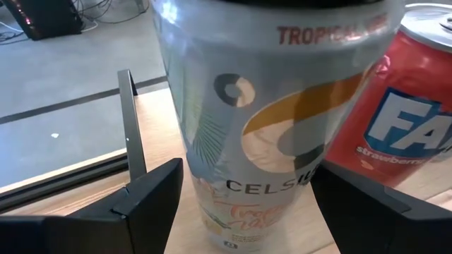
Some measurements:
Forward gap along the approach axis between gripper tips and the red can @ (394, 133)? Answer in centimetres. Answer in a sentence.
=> In the pointing direction, the distance still to close between the jaws and the red can @ (394, 133) is 0.8 centimetres.
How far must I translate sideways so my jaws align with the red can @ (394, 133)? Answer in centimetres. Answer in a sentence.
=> Centering the tool tip on the red can @ (394, 133) calls for a sideways translation of 7.2 centimetres to the right.
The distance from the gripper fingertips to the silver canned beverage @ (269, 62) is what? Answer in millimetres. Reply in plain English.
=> Straight-line range from the fingertips to the silver canned beverage @ (269, 62): 71 millimetres.
